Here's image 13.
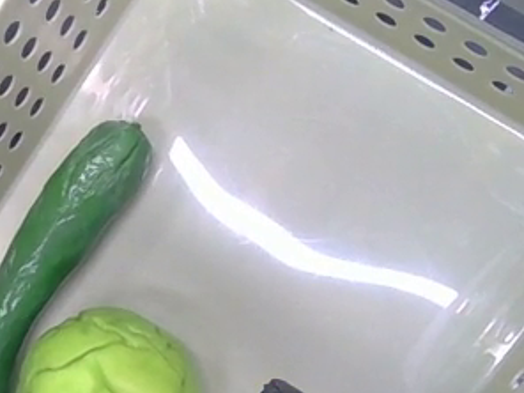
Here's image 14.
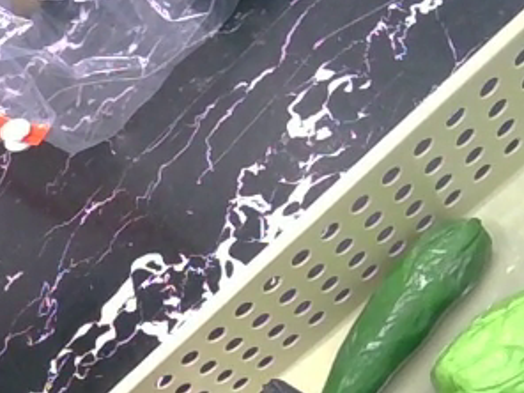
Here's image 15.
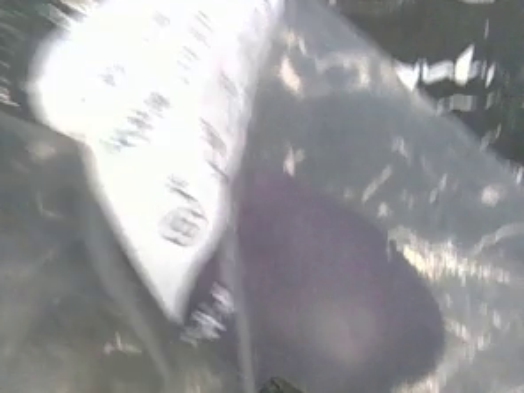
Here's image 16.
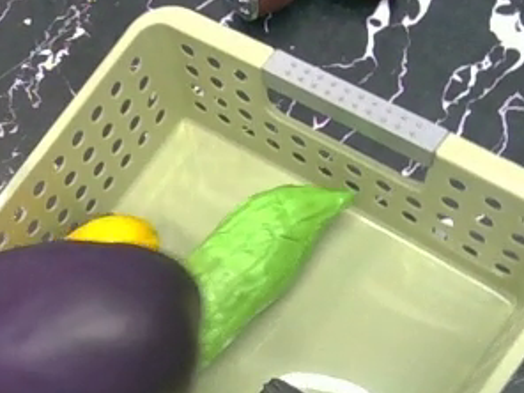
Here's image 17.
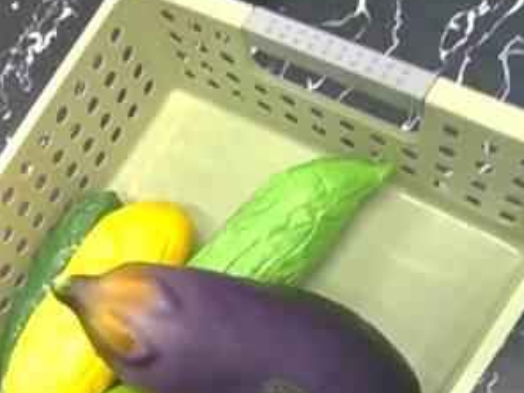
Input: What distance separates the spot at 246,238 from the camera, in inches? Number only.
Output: 13.3
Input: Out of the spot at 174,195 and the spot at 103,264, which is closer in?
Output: spot at 103,264
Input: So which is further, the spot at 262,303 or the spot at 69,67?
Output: spot at 69,67
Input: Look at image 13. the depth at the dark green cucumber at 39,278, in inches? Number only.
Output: 10.8
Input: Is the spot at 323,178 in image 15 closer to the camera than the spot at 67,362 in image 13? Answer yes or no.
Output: No
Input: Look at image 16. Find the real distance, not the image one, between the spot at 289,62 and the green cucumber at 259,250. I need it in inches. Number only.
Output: 3.2
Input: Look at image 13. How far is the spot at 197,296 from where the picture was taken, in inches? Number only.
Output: 11.7
